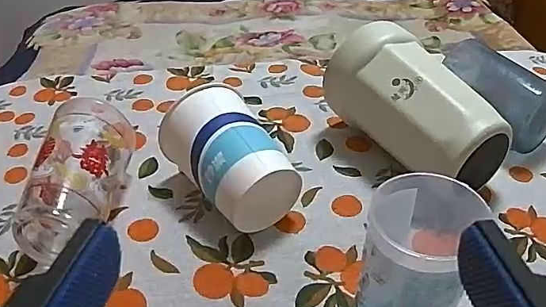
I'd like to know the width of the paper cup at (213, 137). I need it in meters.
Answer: 0.055 meters
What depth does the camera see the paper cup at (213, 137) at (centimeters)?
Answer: 29.7 centimeters
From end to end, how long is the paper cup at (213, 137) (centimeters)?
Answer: 10.1 centimeters
